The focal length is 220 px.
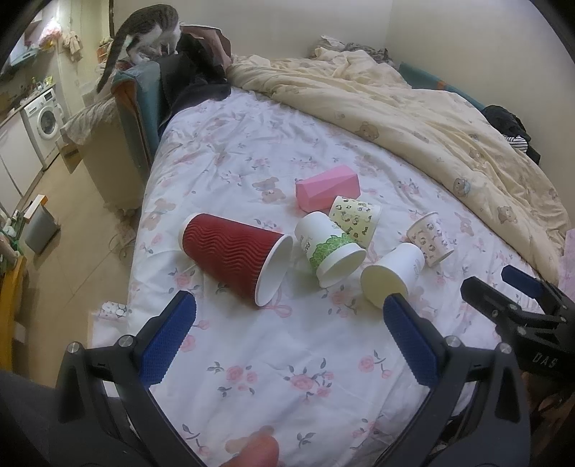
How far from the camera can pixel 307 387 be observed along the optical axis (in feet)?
0.63

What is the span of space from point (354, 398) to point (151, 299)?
0.26 metres

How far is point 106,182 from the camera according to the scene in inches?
25.93

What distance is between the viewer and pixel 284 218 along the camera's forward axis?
35.0cm

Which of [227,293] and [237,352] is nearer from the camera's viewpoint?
[237,352]

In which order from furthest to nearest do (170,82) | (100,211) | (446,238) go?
(100,211) > (170,82) > (446,238)

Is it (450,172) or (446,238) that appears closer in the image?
(446,238)

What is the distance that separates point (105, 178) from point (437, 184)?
3.679ft

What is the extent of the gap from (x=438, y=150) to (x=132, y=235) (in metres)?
1.19

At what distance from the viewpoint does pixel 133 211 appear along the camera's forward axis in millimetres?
884

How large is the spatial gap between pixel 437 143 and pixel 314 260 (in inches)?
21.90

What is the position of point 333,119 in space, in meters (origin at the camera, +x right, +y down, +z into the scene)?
(0.128, -0.320, 0.569)

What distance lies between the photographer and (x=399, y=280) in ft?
0.74

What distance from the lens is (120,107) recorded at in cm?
33.0

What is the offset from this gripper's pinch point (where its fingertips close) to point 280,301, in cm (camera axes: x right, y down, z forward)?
(-1.0, 5.3, 13.3)

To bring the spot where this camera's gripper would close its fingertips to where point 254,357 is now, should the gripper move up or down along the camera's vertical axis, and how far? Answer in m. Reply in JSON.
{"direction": "down", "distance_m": 0.102}

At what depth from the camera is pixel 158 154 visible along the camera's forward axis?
435mm

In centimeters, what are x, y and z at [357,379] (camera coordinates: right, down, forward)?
(7.8, 16.9, 20.1)

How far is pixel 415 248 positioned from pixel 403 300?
211 mm

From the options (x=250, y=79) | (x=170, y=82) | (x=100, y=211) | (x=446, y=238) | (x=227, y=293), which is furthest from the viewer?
(x=100, y=211)

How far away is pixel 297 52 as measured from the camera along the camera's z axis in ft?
3.86

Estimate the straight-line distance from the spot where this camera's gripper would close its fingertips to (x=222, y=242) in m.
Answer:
0.12

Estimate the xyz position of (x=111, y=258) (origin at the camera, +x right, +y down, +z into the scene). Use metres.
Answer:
(-0.783, 0.123, 0.743)

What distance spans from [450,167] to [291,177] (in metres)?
0.39

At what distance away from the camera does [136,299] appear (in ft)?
0.70

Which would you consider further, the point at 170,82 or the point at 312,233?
the point at 170,82

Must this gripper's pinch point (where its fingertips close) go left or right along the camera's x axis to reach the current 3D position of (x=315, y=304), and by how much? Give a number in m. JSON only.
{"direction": "right", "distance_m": 0.034}
